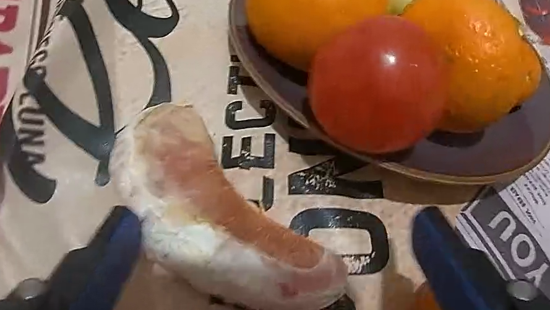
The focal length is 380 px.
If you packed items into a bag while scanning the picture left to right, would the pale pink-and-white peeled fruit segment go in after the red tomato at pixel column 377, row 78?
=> no
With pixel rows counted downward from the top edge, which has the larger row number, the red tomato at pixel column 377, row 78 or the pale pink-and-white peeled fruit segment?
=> the pale pink-and-white peeled fruit segment
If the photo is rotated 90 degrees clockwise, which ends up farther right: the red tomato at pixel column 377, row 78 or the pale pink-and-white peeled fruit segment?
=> the red tomato
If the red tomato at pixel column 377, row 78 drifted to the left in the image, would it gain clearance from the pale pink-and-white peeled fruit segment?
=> no
